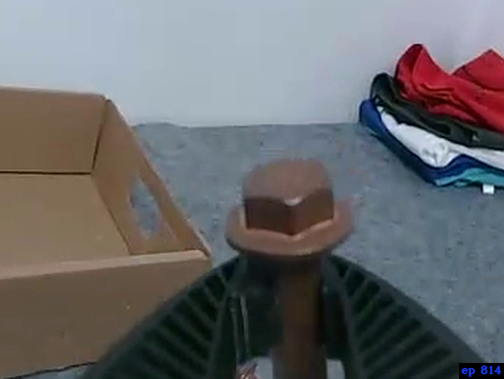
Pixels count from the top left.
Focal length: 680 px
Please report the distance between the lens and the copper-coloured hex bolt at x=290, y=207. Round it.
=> 11 centimetres
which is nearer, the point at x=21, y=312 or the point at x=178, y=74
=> the point at x=21, y=312
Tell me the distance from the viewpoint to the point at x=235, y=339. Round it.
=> 11 centimetres
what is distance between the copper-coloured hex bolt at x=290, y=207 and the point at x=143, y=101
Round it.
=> 53 centimetres
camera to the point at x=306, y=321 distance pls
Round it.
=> 12 centimetres
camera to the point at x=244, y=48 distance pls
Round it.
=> 65 centimetres
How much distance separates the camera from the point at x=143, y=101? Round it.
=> 62 centimetres
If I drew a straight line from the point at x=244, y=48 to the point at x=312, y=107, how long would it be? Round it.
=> 13 centimetres
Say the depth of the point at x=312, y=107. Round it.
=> 74 centimetres
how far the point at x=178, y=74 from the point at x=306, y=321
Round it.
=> 53 centimetres
